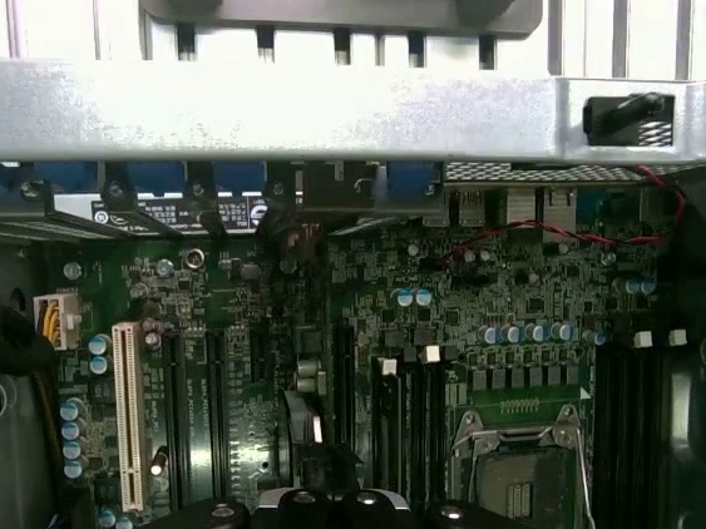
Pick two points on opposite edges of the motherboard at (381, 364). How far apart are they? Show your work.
Physical size ≈ 27.2 cm
Edges: (61, 362), (594, 366)
Size in the image = √((594 - 61)² + (366 - 362)²) = 533 px
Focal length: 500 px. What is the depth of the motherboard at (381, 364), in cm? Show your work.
Distance = focal length × physical size / size in the image = 500 × 27.2 / 533 = 25.5 cm
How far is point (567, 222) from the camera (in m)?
0.225
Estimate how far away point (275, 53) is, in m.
0.251
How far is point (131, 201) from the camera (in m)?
0.125
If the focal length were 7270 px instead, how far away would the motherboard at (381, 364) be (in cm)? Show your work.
Distance = focal length × physical size / size in the image = 7270 × 27.2 / 533 = 371.0 cm
